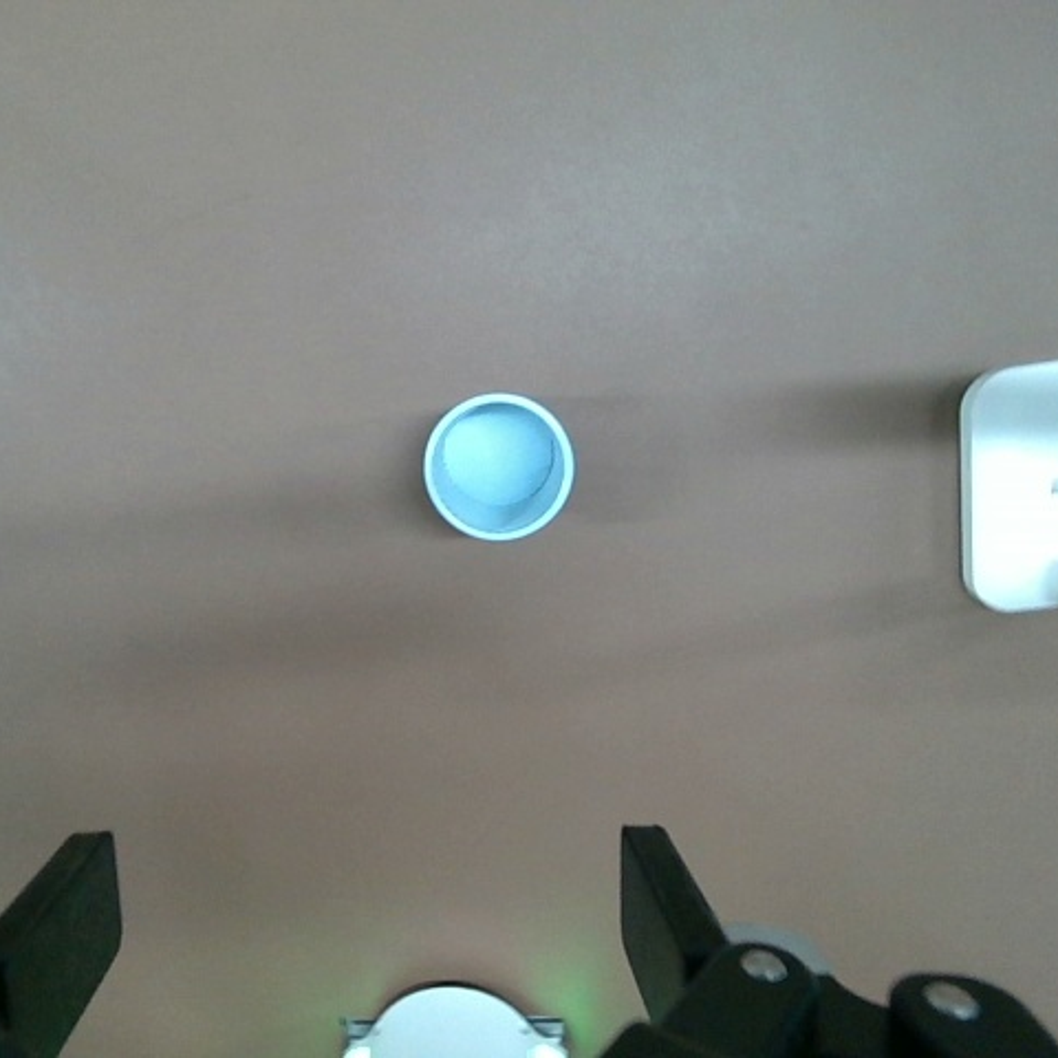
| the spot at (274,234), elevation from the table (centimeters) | 0.0 |
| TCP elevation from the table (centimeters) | 46.8 |
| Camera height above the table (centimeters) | 61.3 |
